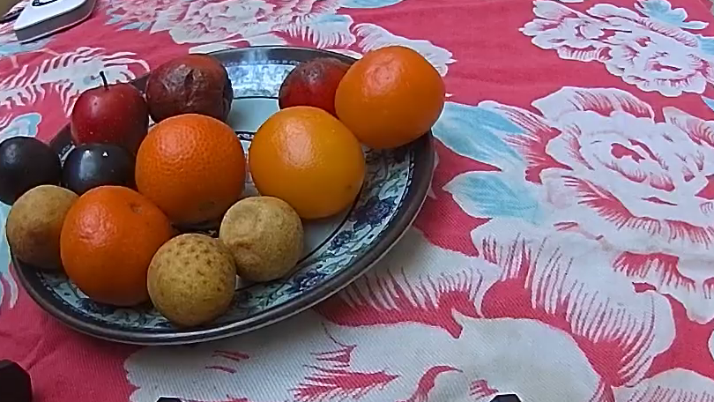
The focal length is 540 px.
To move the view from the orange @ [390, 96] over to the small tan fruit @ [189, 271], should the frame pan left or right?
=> left
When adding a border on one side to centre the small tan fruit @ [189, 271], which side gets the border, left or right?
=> left
